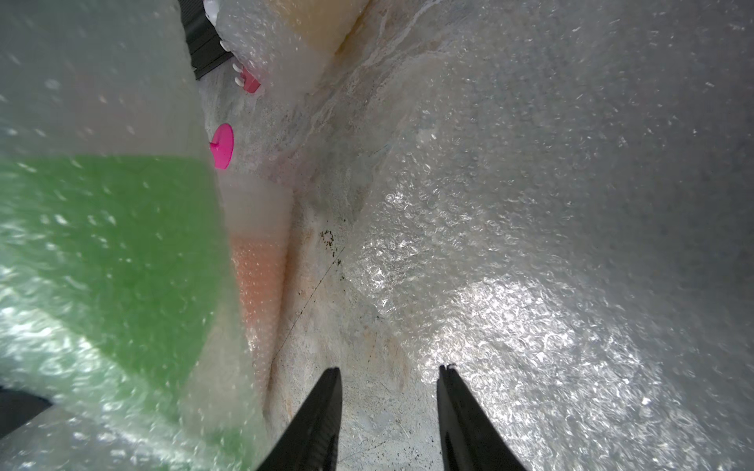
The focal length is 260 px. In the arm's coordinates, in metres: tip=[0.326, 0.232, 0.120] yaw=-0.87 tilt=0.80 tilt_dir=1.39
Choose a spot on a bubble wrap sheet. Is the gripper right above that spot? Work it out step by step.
Bubble wrap sheet: pixel (548, 256)
Spot straight below the gripper: (471, 327)
Error right in the image ≈ 0.049 m
Error up in the image ≈ 0.046 m
Image right, in the arm's axes = (cos(yaw), sin(yaw)) = (cos(-0.87), sin(-0.87)) = (0.645, -0.764)
Image up, in the arm's axes = (-sin(yaw), cos(yaw)) = (0.764, 0.645)
Move = error right × image right + error up × image up = 0.049 × (0.645, -0.764) + 0.046 × (0.764, 0.645) = (0.067, -0.008) m
Goal = tip + move = (0.326, 0.232) + (0.067, -0.008) = (0.393, 0.224) m
Length of the move = √(0.067² + (-0.008)²) = 0.067 m
Lined up (within 0.02 m)? 0.067 ≥ 0.02, so no
